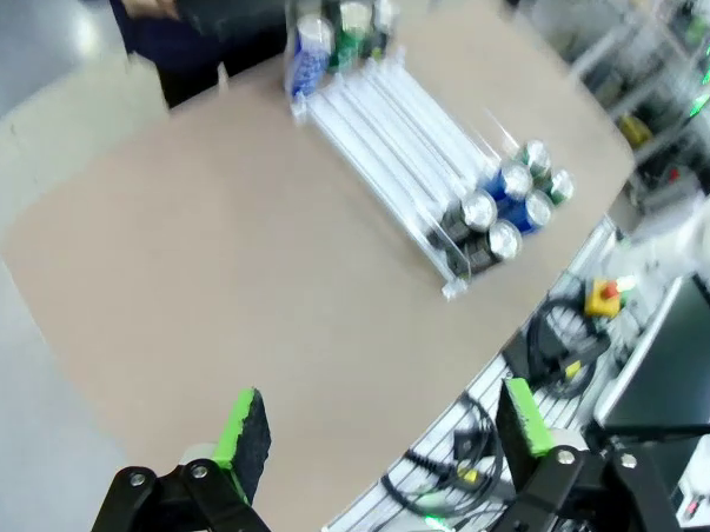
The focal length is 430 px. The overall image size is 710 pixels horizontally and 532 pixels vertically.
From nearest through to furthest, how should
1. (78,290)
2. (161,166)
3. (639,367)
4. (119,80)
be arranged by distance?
(78,290) → (161,166) → (639,367) → (119,80)

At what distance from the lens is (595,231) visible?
96.2 cm

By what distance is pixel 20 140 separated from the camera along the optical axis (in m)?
1.303

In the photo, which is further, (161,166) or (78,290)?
(161,166)

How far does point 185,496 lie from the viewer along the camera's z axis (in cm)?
9.6

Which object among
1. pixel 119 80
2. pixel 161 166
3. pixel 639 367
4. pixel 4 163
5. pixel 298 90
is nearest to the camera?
pixel 161 166

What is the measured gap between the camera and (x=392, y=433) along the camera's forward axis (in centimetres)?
54.4

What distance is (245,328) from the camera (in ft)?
1.724

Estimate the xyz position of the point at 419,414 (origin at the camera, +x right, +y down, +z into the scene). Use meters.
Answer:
(0.090, 0.206, 0.562)

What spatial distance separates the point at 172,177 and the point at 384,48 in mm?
414

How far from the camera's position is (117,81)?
1.499 m

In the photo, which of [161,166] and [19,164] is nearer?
[161,166]

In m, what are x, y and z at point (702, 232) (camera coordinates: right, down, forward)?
(0.723, -0.074, 0.676)

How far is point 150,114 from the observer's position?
4.933ft

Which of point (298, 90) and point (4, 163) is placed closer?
point (298, 90)

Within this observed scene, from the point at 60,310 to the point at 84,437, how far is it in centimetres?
99.5

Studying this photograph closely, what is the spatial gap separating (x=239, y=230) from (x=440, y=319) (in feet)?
1.017

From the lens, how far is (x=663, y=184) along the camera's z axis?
216.1 centimetres

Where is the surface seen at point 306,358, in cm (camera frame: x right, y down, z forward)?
(-6.2, 11.9, 53.8)

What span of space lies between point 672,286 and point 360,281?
92.5cm

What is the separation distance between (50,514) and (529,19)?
3810 millimetres

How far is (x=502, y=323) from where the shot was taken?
2.087 feet

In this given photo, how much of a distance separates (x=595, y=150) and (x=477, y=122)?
33.4cm
